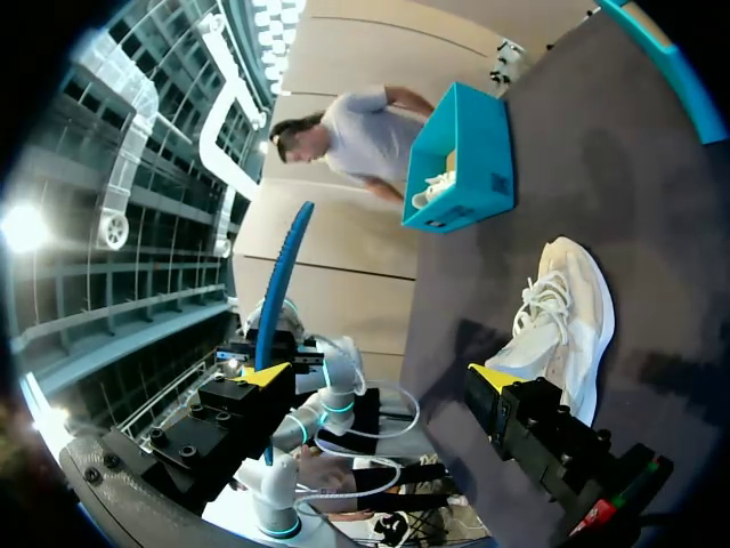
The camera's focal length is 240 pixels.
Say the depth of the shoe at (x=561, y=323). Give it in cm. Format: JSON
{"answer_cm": 19.2}
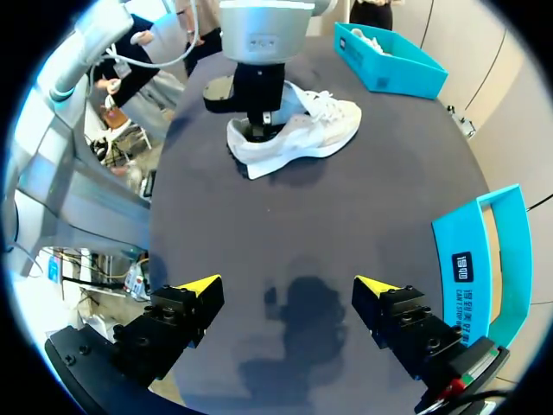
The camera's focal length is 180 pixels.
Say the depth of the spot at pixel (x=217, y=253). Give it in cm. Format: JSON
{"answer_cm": 32.5}
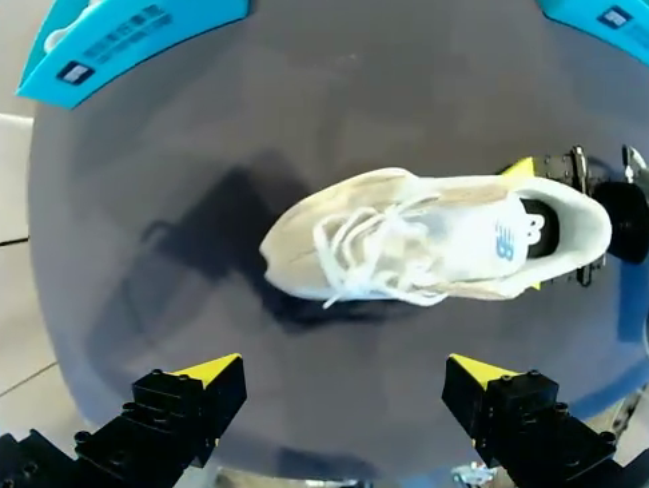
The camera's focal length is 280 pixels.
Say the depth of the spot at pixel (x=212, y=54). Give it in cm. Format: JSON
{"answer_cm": 26.8}
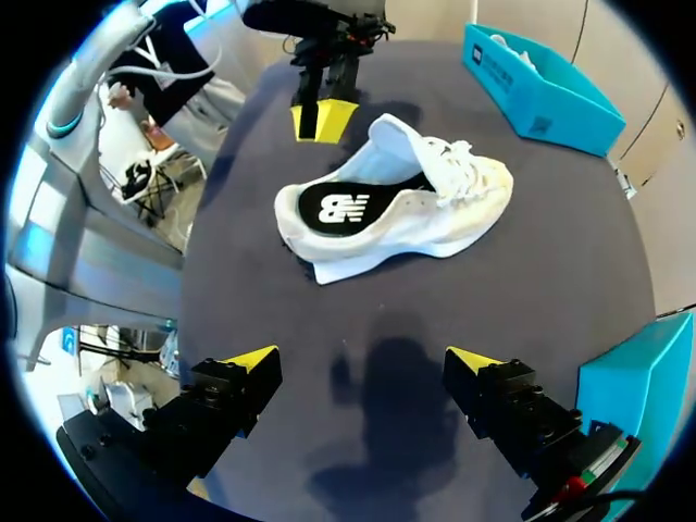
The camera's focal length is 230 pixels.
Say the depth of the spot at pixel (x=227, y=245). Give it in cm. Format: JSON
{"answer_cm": 32.4}
